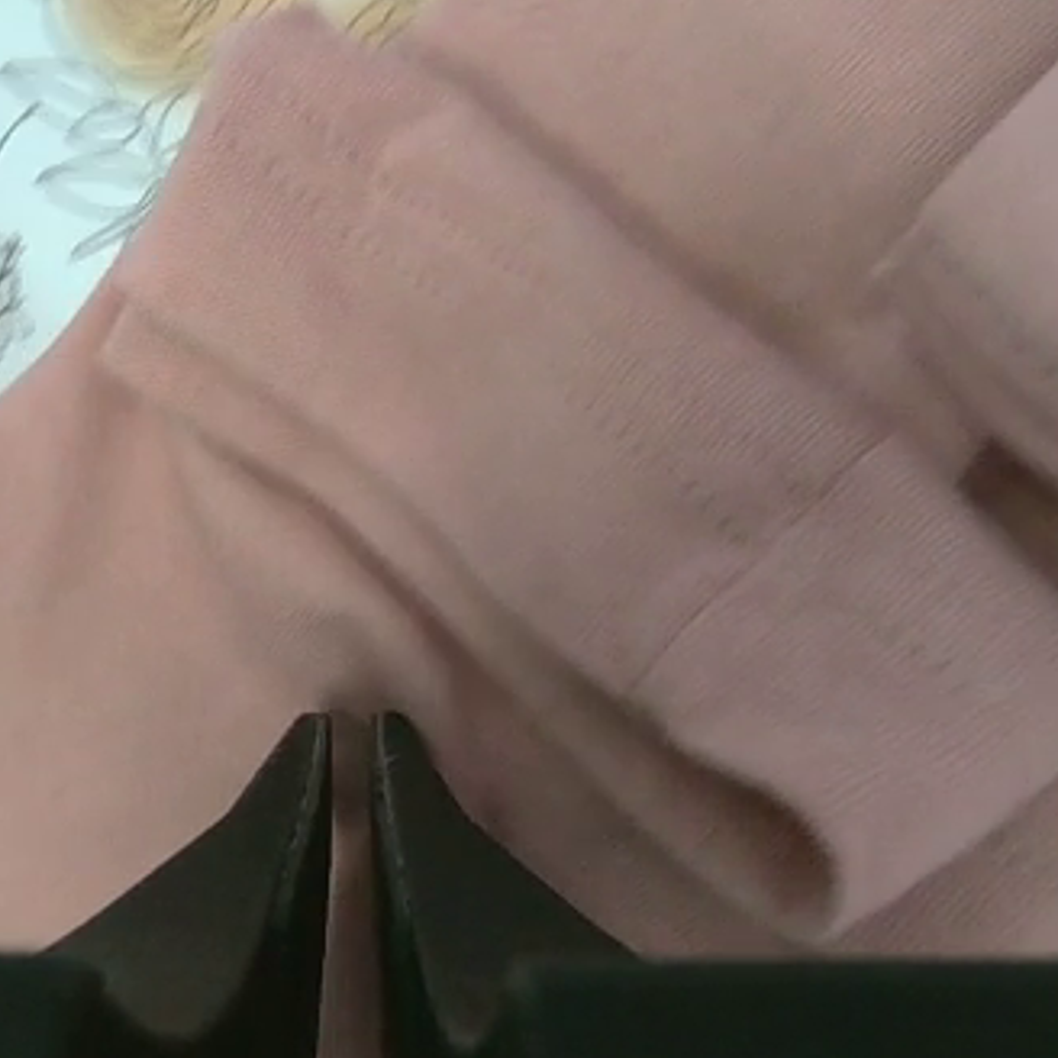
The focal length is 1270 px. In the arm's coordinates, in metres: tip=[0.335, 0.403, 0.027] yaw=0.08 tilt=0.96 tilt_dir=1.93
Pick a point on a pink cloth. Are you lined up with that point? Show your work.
Pink cloth: at (533, 385)
Where the gripper would land, going straight down: (347, 741)
Offset right in the picture: about 0.026 m
Offset up in the picture: about 0.037 m
Picture right, in the arm's axes = (cos(yaw), sin(yaw)) = (cos(0.08), sin(0.08)) = (0.997, 0.080)
Picture up, in the arm's axes = (-sin(yaw), cos(yaw)) = (-0.080, 0.997)
Move = offset right * picture right + offset up * picture up = 0.026 * (0.997, 0.080) + 0.037 * (-0.080, 0.997) = (0.023, 0.039) m
Target = tip + move = (0.335, 0.403) + (0.023, 0.039) = (0.358, 0.442) m
Length of the move = sqrt(0.023^2 + 0.039^2) = 0.045 m
Lined up (within 0.02 m)? 0.045 >= 0.02, so no
